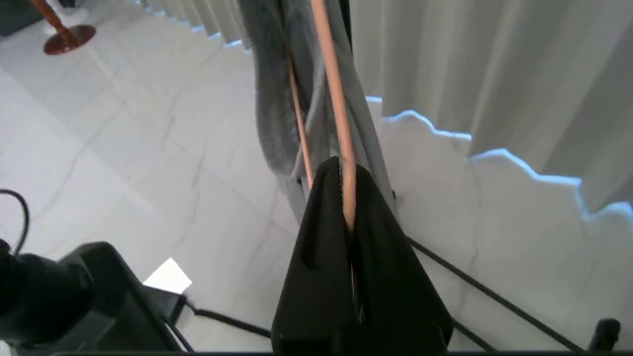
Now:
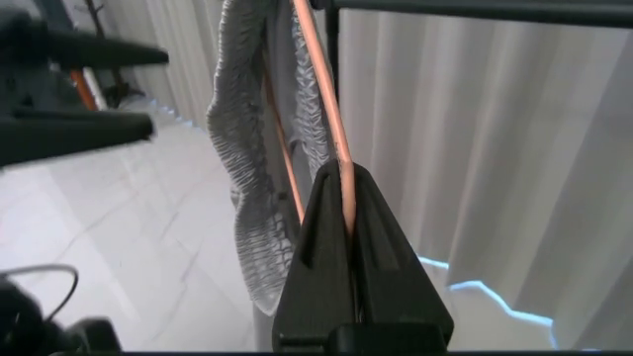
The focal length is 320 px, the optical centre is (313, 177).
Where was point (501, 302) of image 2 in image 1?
[527, 167]
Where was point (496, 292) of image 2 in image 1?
[521, 159]
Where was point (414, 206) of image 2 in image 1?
[433, 74]
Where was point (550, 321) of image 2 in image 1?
[578, 182]
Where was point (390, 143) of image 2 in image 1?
out of view
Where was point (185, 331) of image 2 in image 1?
[208, 231]
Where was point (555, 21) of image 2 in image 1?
out of view
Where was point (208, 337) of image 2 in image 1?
[231, 234]
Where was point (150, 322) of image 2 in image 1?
[173, 227]
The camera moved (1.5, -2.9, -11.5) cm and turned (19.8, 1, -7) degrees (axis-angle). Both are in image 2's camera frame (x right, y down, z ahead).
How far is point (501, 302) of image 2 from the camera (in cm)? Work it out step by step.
Match in image 1: (527, 167)
Lens distortion: small
Corrected for the turn = (527, 167) rotated by (-19.8, -1, 7) degrees = (525, 308)
Shift in x = 525 - 501 = 24 px
Pixels from centre = 525 - 313 = 212 px
Depth = (focal length * move right - pixels from centre * move ahead) / shift = (320 * 1.5 - 212 * (-11.5)) / 24 = (480 - (-2438)) / 24 = 2918 / 24 = 121.6 cm
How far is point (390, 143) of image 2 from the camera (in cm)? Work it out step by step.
Match in image 1: out of view, so can't triangulate
Estimated depth ~ 133.1 cm
